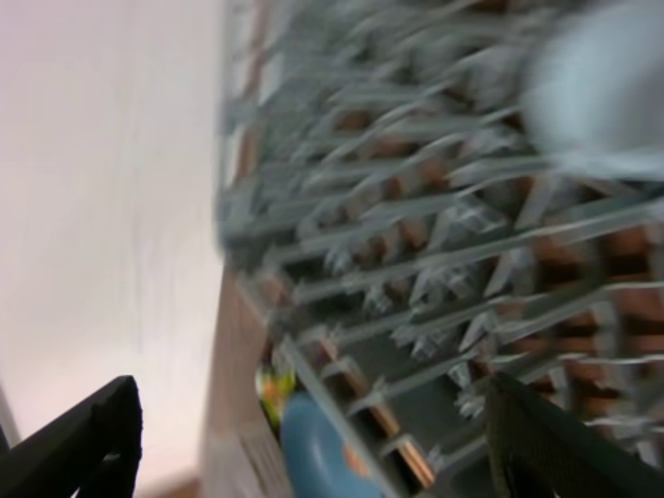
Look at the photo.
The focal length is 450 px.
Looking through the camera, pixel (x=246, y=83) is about 40 centimeters away.
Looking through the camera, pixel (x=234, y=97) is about 41 centimeters away.
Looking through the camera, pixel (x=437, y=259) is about 34 centimeters away.
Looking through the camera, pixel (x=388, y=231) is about 38 centimeters away.
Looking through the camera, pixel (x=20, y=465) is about 6 centimeters away.
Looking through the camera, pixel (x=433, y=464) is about 31 centimeters away.
